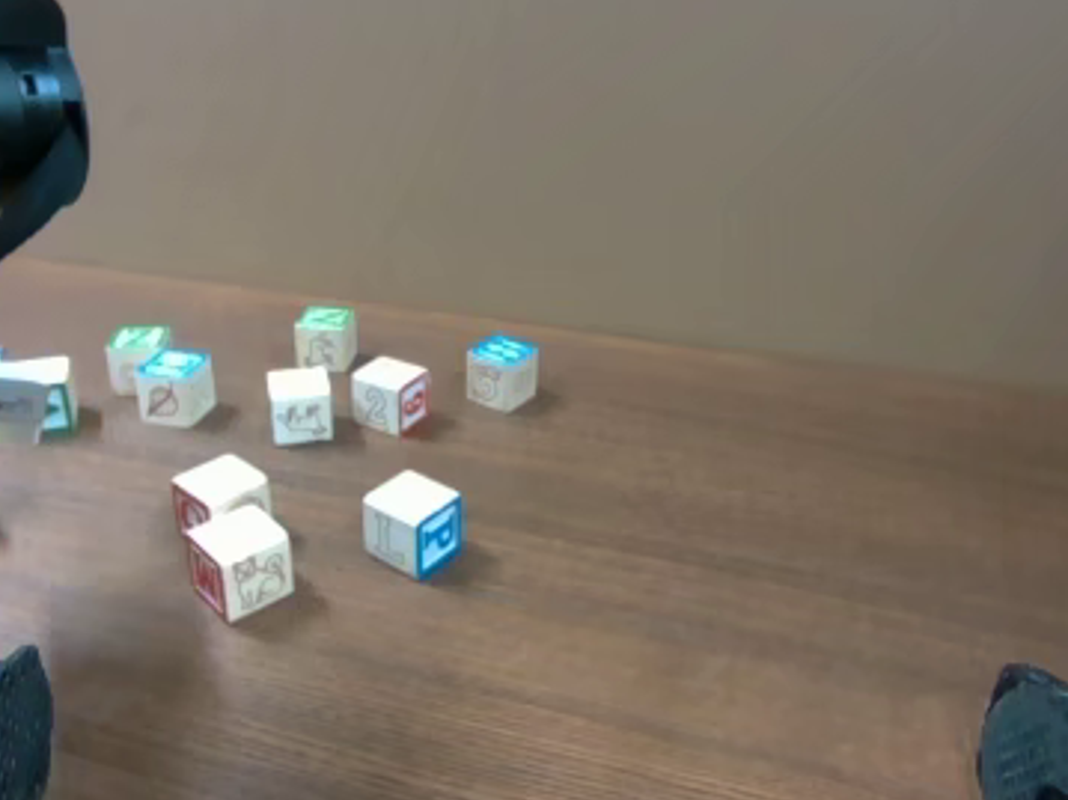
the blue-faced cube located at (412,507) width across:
4.5 centimeters
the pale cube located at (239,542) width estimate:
4.3 centimeters
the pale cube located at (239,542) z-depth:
37.2 centimeters
